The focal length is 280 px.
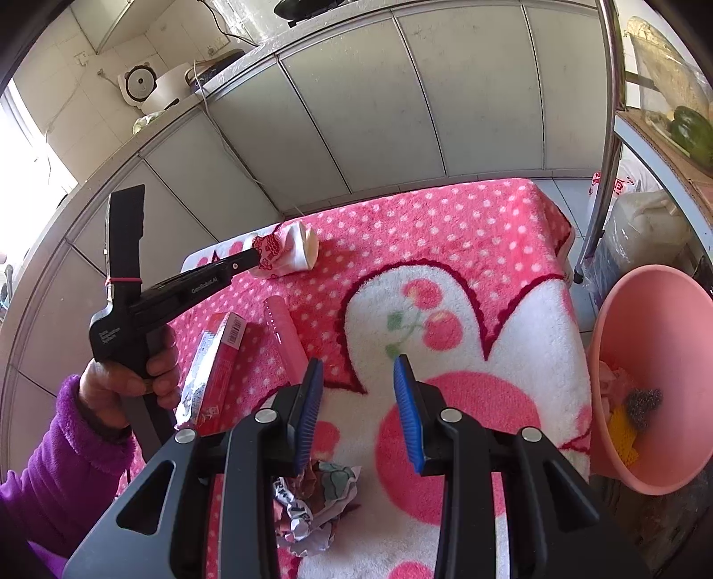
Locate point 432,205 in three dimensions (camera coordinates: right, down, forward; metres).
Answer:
(0.074, -0.089, 0.256)

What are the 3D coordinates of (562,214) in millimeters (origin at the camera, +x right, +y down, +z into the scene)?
(237, -92, 242)

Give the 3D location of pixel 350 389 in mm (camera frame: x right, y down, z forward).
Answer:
(-6, 72, 199)

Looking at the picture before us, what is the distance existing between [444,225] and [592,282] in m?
0.540

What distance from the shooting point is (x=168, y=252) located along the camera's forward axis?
708mm

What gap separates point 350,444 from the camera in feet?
0.573

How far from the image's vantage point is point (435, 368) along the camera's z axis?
183mm

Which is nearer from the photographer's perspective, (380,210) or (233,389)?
(233,389)

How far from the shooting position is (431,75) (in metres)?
0.620

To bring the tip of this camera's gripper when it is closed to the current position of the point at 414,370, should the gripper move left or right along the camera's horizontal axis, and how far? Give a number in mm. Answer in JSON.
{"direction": "right", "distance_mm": 40}

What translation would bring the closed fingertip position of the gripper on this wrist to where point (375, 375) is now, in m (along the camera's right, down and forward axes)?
(0.012, 0.024, 0.069)

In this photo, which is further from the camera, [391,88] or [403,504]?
[391,88]

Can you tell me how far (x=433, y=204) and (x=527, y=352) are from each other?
167 mm

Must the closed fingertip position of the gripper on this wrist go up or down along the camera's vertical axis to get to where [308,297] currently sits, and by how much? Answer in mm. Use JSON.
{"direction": "up", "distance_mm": 33}

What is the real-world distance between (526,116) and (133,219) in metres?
1.028

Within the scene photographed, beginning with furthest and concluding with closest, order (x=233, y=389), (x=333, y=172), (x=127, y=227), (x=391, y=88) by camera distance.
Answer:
(x=333, y=172) → (x=391, y=88) → (x=233, y=389) → (x=127, y=227)

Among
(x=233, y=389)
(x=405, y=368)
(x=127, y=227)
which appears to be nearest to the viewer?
(x=405, y=368)

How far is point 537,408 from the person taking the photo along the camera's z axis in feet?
0.441

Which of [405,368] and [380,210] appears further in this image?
[380,210]

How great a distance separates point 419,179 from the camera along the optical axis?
986mm

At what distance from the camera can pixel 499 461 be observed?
0.063 metres

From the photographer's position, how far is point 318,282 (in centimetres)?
27.3

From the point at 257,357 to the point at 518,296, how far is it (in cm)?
23.6

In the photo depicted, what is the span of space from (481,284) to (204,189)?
3.241ft

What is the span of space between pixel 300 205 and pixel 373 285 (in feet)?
3.537

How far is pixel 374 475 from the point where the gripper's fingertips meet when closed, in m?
0.090

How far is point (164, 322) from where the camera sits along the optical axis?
0.494ft
